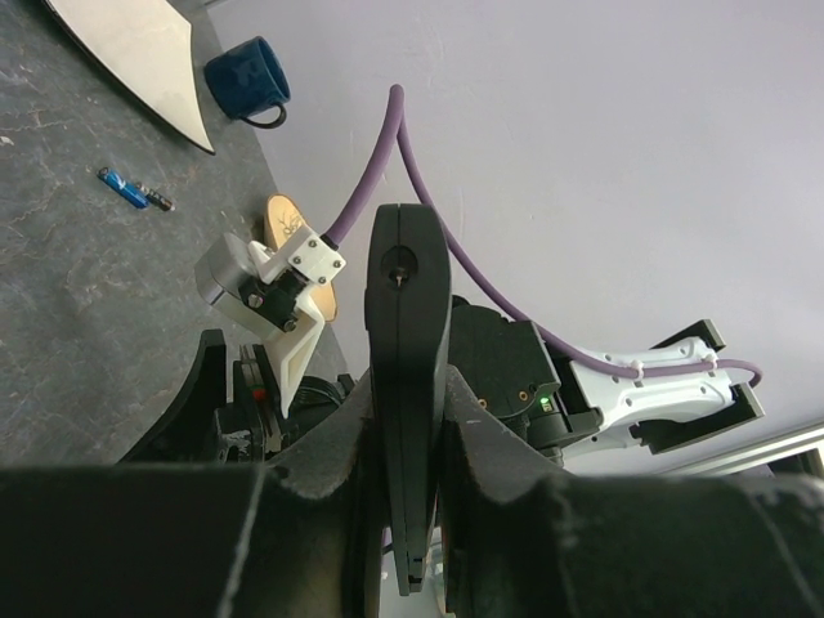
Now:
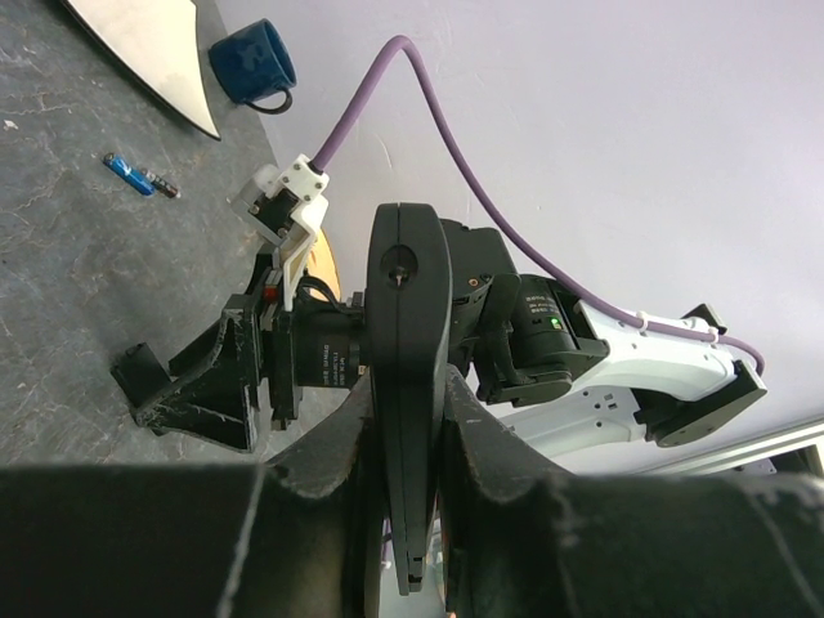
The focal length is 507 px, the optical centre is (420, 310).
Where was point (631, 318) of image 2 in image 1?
moved
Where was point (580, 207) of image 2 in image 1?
[572, 217]
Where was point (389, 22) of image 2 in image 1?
[383, 38]
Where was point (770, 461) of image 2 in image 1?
[768, 467]
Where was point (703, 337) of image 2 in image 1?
moved
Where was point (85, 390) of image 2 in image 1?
[78, 399]
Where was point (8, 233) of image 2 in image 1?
[2, 246]
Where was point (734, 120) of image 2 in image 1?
[722, 129]
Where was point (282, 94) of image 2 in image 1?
[276, 109]
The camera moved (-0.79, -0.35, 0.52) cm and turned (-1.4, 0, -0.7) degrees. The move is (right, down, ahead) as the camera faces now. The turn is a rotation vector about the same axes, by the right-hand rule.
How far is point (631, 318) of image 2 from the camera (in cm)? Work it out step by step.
Match in image 1: it moved, so can't triangulate
Depth by eye ≈ 38.1 cm
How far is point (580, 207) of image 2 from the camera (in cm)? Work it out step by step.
Match in image 1: (572, 217)
Lens distortion: small
With the camera's turn undone = (572, 217) rotated by (1.4, 0, 0.7) degrees = (574, 206)
Parallax in x = 574 − 580 = -6 px, too small to triangulate
Depth by eye ≈ 81.2 cm
